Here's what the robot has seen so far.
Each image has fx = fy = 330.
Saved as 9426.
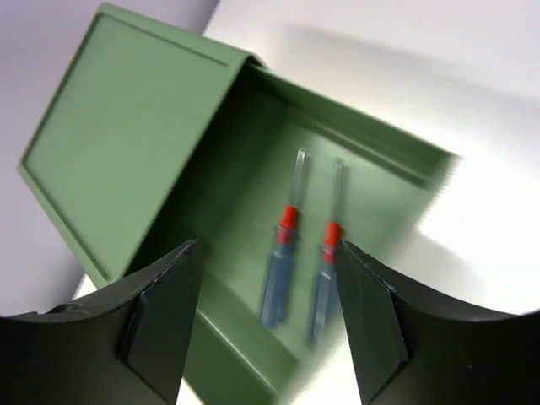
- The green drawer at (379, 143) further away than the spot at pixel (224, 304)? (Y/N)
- N
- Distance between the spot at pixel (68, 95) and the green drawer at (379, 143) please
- roughly 28.3 centimeters
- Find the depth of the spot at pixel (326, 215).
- roughly 23.5 centimeters
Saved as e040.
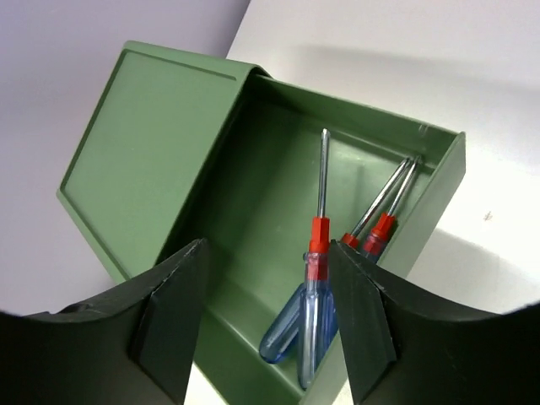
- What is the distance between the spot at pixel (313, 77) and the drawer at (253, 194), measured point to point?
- roughly 26.8 centimeters
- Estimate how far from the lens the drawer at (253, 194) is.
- roughly 27.9 centimeters
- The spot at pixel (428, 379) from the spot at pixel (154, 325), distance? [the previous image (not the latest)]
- roughly 6.8 centimeters
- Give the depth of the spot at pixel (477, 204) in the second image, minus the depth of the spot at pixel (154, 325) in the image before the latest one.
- 21.9 centimeters
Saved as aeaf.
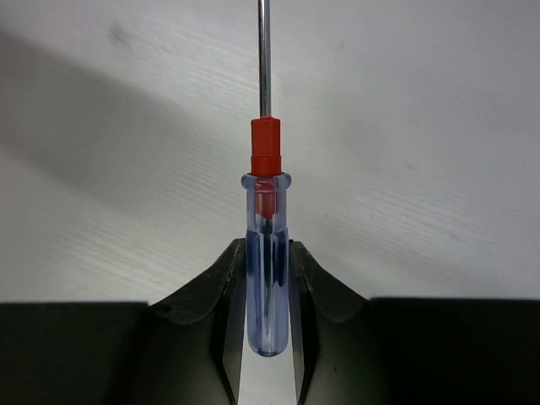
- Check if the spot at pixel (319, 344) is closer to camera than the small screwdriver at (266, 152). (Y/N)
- Y
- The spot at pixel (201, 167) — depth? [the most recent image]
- roughly 20.0 centimeters
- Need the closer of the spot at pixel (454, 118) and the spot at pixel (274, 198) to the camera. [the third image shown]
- the spot at pixel (274, 198)
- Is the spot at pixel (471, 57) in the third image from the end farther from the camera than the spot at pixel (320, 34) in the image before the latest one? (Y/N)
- N
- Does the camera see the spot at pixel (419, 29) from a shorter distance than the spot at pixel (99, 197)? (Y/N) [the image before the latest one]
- N
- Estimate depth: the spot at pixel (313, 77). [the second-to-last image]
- roughly 47.1 centimeters
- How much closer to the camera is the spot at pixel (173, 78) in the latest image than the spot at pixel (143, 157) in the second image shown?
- 8.0 centimeters
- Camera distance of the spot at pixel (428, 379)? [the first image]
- roughly 6.3 centimeters
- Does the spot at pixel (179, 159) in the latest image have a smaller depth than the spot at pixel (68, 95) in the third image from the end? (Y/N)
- Y
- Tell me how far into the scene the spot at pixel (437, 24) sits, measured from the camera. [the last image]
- roughly 18.2 centimeters
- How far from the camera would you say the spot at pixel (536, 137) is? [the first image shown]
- roughly 30.3 centimeters
